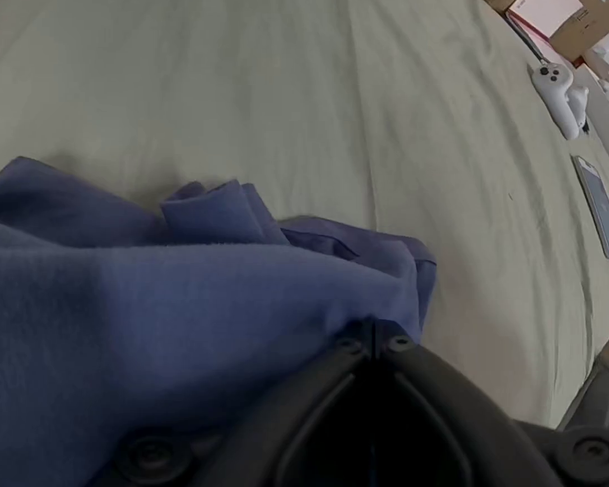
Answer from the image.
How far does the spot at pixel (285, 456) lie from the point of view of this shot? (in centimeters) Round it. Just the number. 6
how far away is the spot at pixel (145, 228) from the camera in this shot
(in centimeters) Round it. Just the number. 11
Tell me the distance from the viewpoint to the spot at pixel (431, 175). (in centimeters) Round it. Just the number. 18
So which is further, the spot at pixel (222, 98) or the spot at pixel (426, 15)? spot at pixel (426, 15)
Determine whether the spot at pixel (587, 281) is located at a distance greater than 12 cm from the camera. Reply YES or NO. YES
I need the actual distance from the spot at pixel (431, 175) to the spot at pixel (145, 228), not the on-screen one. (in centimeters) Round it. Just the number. 16
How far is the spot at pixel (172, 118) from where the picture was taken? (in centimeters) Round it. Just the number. 14
